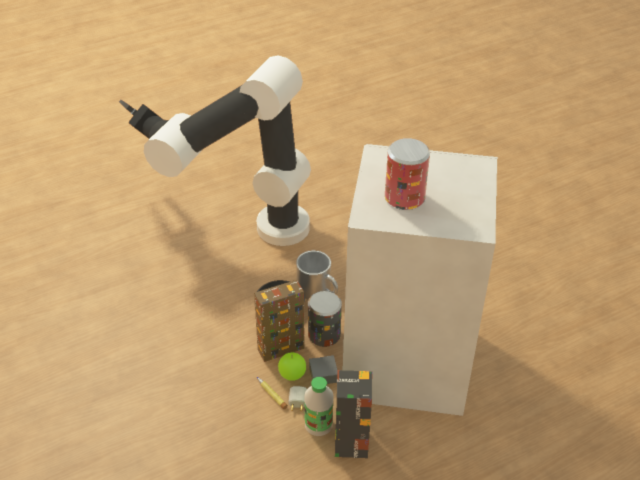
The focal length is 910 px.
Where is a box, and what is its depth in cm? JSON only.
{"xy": [353, 413], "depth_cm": 171.2}
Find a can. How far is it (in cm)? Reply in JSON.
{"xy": [324, 318], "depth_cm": 195.6}
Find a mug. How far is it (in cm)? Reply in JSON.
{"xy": [315, 267], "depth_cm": 216.5}
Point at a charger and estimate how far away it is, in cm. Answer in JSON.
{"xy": [297, 397], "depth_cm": 188.8}
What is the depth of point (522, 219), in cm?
234.7
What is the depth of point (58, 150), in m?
2.550
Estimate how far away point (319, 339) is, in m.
2.005
